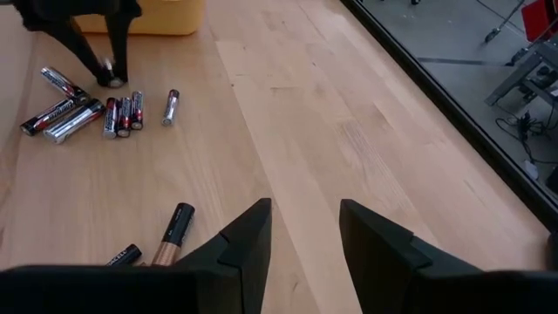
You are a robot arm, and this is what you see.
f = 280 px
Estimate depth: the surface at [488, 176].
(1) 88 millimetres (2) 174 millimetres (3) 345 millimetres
(3)
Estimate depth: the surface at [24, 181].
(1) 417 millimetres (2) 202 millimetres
(2)
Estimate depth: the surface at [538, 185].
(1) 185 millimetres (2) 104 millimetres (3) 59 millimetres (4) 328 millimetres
(4)
